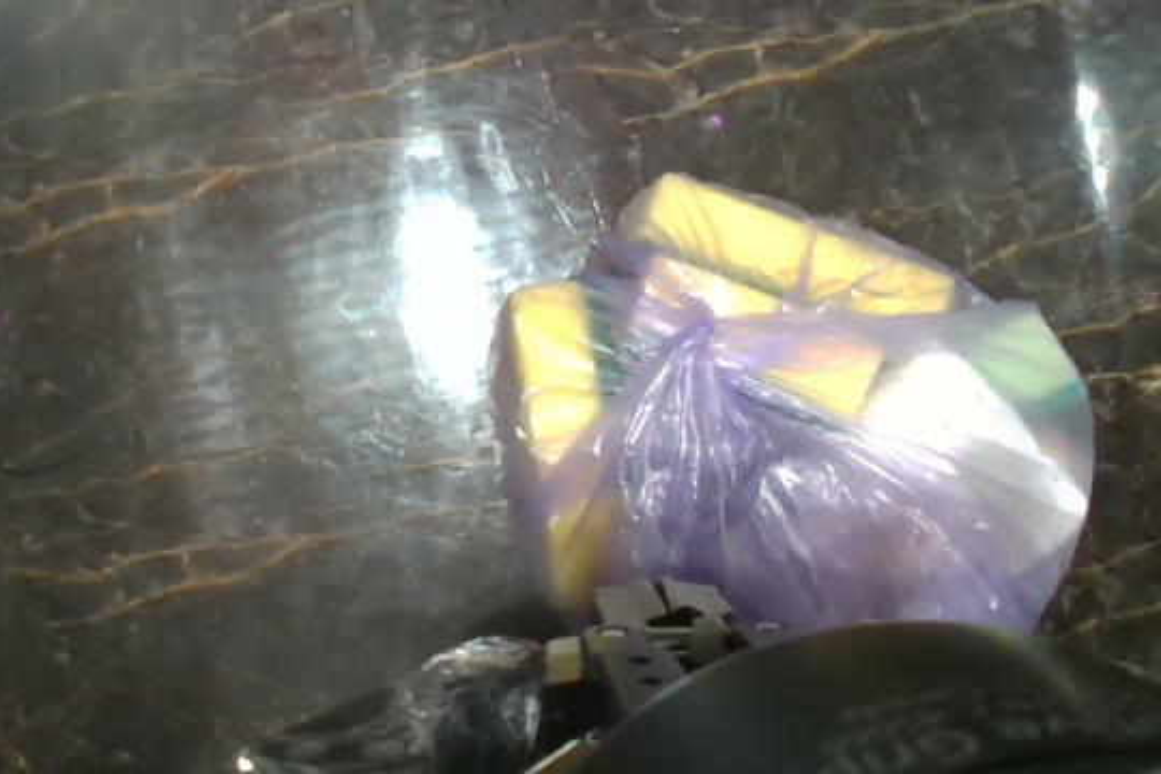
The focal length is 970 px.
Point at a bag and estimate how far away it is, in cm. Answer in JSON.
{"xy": [796, 422], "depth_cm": 26.6}
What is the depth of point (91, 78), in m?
0.384
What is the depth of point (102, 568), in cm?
38.1
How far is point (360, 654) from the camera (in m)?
0.380
